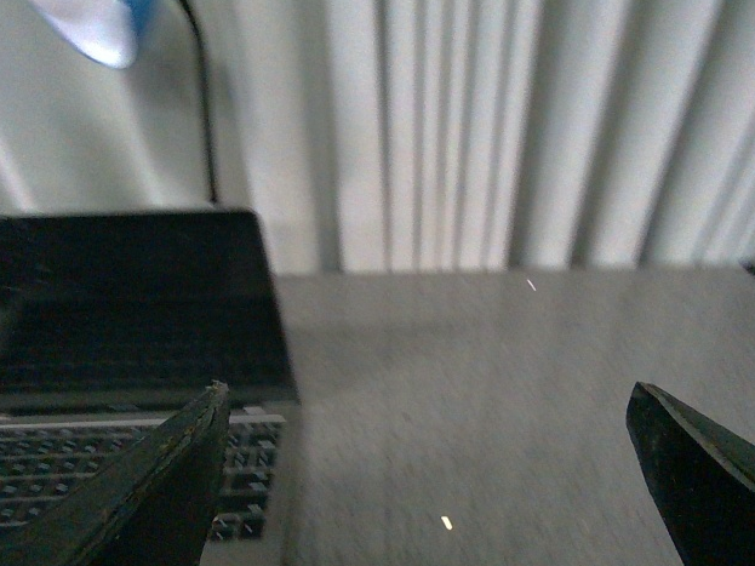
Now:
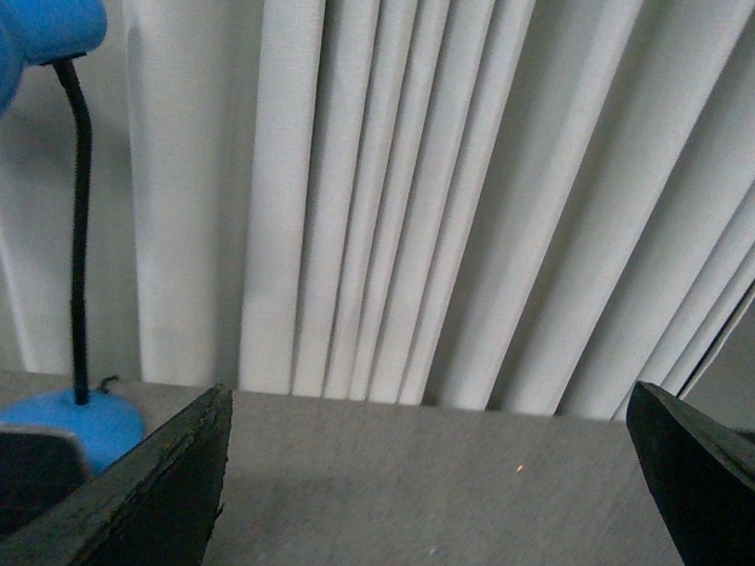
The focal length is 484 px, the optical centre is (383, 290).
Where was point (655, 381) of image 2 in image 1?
[738, 215]
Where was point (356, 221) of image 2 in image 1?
[427, 95]
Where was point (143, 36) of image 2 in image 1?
out of view
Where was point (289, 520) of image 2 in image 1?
[407, 354]
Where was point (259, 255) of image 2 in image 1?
[348, 143]
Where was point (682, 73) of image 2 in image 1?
out of view
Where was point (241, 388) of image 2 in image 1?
[348, 273]
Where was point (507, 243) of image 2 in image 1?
[568, 95]
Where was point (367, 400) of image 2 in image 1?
[458, 270]
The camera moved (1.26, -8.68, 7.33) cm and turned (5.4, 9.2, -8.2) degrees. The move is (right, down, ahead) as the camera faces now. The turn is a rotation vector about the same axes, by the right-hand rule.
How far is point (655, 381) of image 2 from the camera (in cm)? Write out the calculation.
Same point in image 1: (738, 215)
Lens distortion: small
With the camera's turn undone = (738, 215) rotated by (-5.4, -9.2, 8.2) degrees = (632, 307)
Shift in y = 307 − 381 = -74 px
Pixels from centre = 307 − 290 = 17 px
Depth = (focal length × move down − pixels from centre × move ahead) ÷ shift = (484 × (-8.68) − 17 × 7.33) ÷ (-74) = (-4201.12 − 124.61) ÷ (-74) = -4325.73 ÷ (-74) = 58.5 cm
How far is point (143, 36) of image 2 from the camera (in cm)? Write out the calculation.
Same point in image 1: out of view, so can't triangulate
Depth by eye ≈ 34.3 cm
